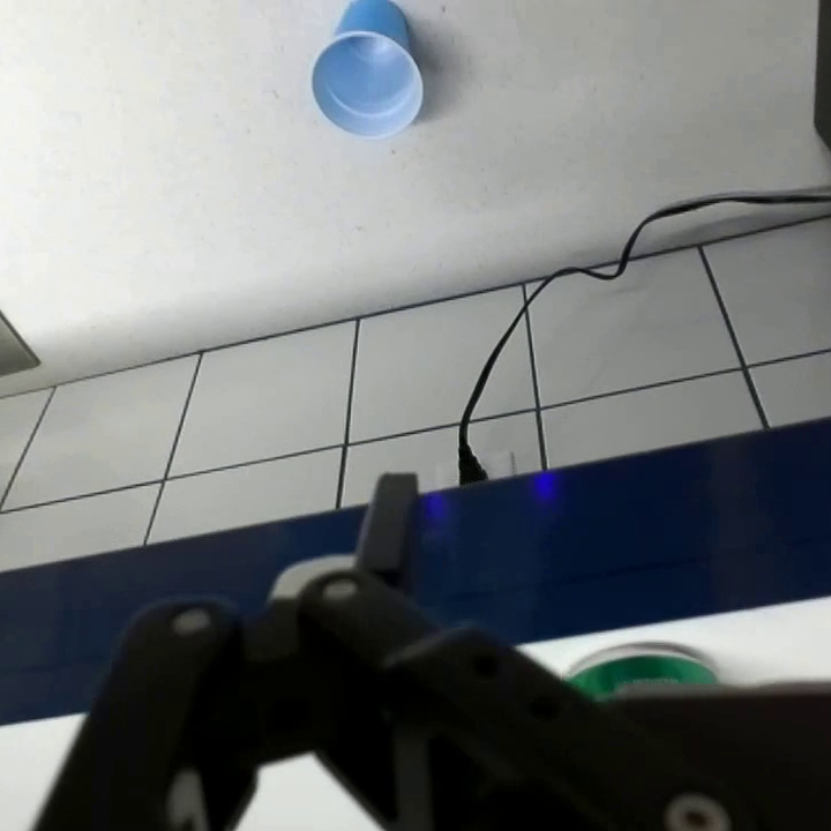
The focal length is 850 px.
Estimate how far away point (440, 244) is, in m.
0.927
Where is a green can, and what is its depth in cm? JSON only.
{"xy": [620, 661], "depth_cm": 27.9}
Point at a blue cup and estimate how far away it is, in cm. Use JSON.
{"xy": [364, 79], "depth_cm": 70.9}
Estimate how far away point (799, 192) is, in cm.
88.6
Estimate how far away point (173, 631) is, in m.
0.105
